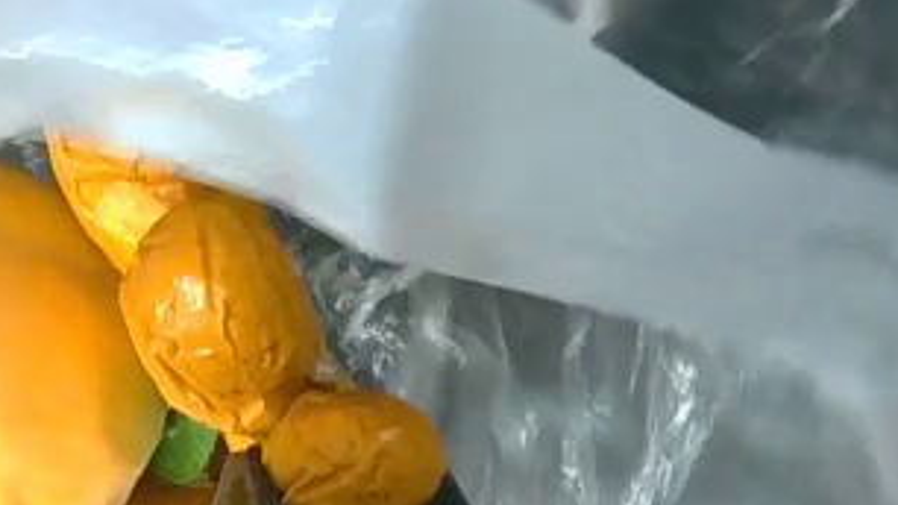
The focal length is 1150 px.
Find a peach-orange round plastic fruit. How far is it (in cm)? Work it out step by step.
Pixel: (215, 295)
Opposite edges: (145, 235), (301, 391)
Size in pixels = √((301 − 145)² + (391 − 235)²) = 221 px
True size ≈ 2.6 cm
Depth = focal length × true size / size in pixels = 1150 × 2.6 / 221 = 13.5 cm
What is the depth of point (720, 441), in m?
0.199
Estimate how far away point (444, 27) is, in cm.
17.9
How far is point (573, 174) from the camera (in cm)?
18.0
